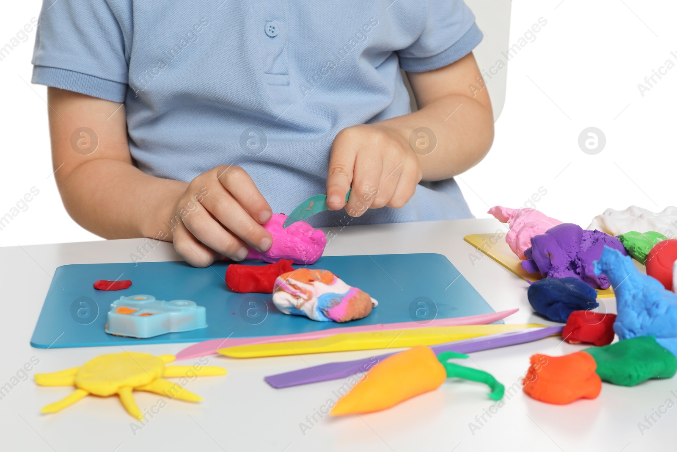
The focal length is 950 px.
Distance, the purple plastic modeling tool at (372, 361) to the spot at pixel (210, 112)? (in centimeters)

About 30.9 cm apart.

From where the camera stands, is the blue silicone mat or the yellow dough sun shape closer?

The nearer one is the yellow dough sun shape.

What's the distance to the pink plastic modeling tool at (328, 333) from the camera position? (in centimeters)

Close to 44.6 cm.

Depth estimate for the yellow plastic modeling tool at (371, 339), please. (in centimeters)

43.4 cm from the camera.

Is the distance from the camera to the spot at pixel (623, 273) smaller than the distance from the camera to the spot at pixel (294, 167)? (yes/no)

Yes.

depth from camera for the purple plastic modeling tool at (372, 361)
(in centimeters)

Depth: 41.3 cm.

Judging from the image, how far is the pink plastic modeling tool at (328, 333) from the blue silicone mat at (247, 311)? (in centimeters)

Roughly 5.3 cm in a straight line.

